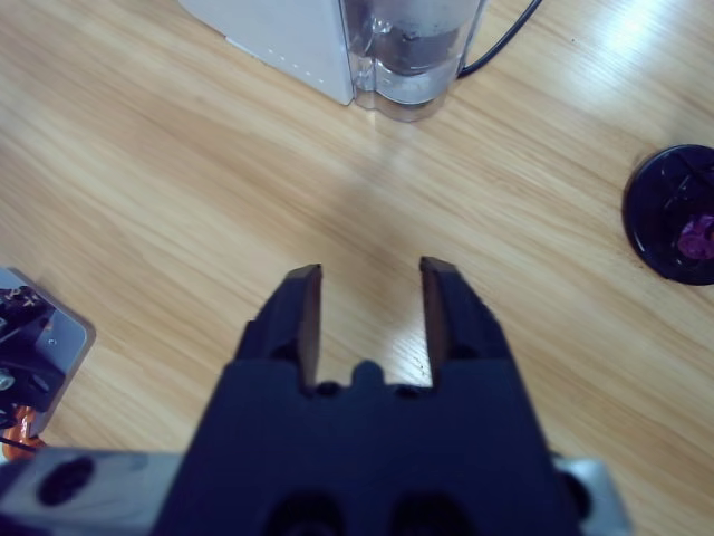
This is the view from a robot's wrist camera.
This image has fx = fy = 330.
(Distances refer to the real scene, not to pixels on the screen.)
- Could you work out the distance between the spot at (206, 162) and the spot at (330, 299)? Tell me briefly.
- I get 6.2 inches.
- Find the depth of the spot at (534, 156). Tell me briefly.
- Approximately 10.5 inches.
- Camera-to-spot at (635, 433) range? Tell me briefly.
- About 9.9 inches.
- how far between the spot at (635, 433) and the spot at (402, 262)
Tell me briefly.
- Straight line: 8.8 inches.
